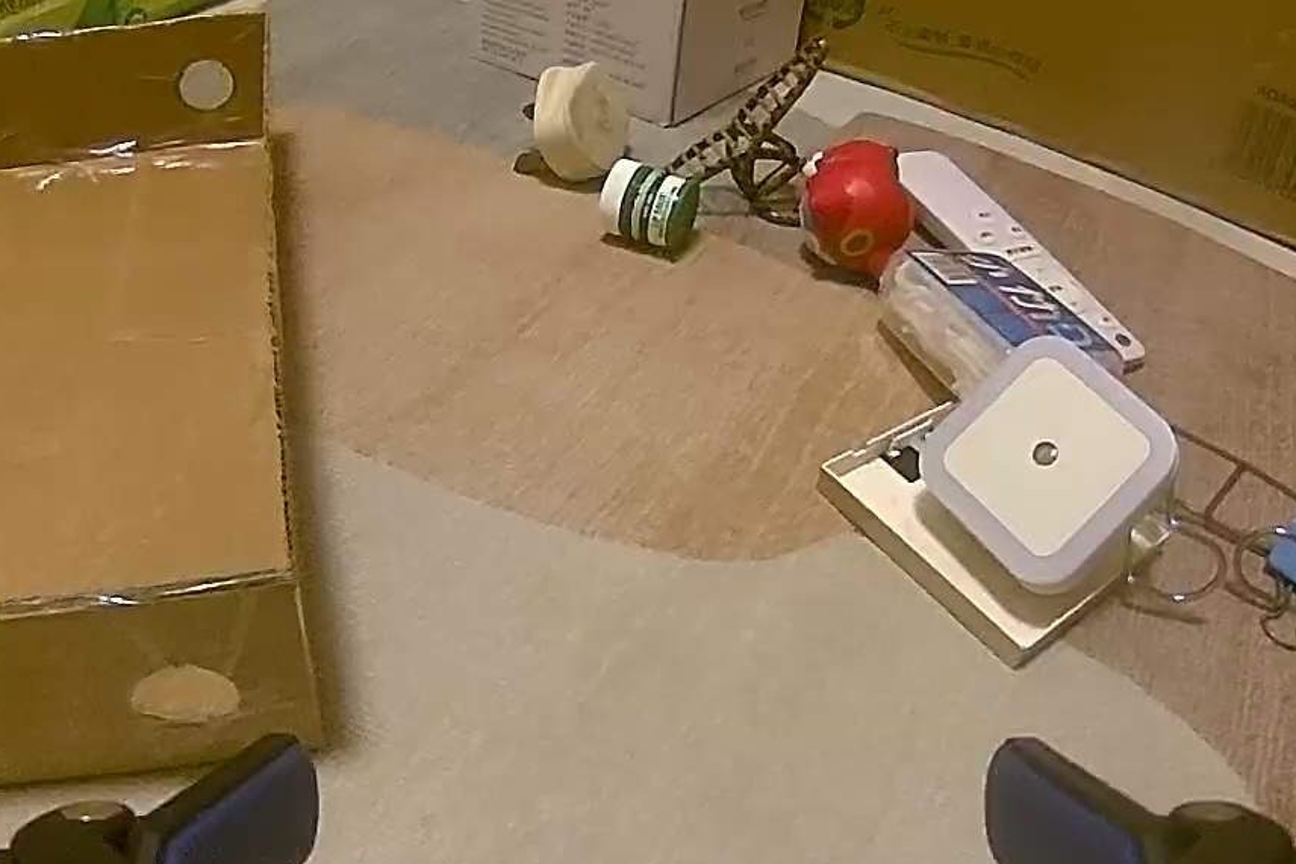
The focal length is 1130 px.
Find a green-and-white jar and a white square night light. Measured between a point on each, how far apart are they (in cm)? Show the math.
Green-and-white jar: at (650, 205), depth ≈ 43.2 cm
White square night light: at (1048, 462), depth ≈ 31.9 cm
Gap across the image ≈ 15.5 cm
Depth gap = 43.2 - 31.9 = 11.3 cm
Distance = √(gap across the image² + depth gap²) = √(15.5² + 11.3²) = 19.2 cm
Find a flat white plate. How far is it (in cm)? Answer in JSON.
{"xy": [897, 530], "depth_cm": 34.3}
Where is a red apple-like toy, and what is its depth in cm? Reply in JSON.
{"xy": [854, 205], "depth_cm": 42.6}
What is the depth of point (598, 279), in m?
0.431
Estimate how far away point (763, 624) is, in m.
0.313
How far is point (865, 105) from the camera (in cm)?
58.2
